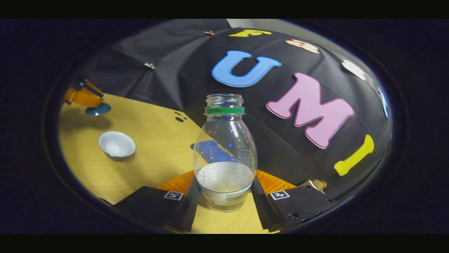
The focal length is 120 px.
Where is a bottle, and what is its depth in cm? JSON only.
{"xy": [225, 152], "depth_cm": 9.3}
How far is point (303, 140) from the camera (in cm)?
45.6
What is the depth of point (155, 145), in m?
0.286
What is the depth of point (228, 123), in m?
0.095
